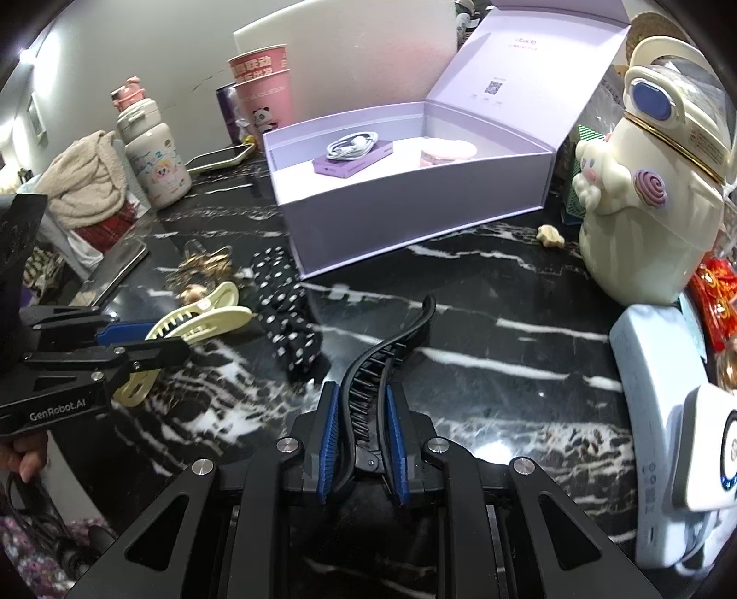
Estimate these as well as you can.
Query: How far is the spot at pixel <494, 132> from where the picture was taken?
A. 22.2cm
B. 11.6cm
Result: A. 22.2cm
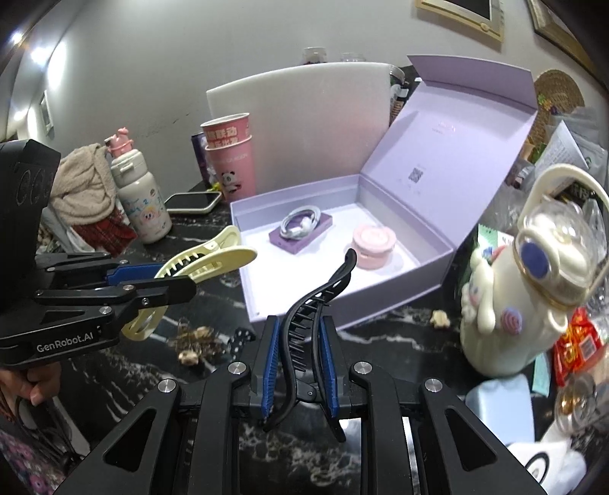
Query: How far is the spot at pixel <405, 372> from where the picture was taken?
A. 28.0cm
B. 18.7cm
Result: B. 18.7cm
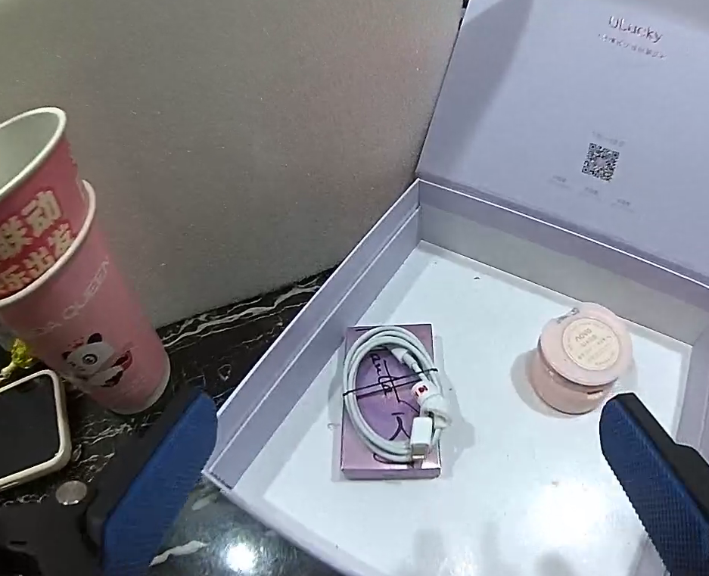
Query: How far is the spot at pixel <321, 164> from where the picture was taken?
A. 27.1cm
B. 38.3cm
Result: A. 27.1cm
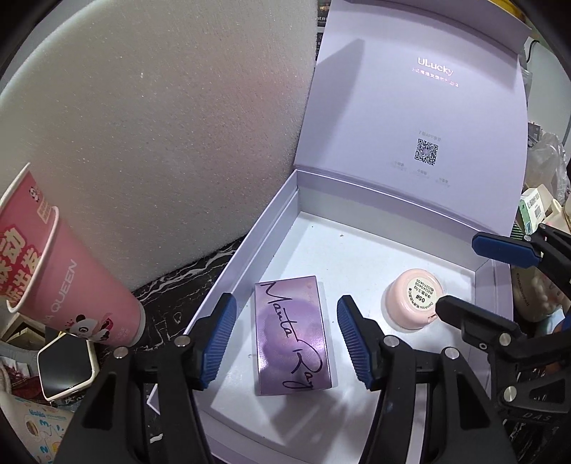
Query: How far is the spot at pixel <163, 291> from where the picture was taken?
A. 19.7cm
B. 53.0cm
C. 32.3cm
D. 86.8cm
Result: A. 19.7cm
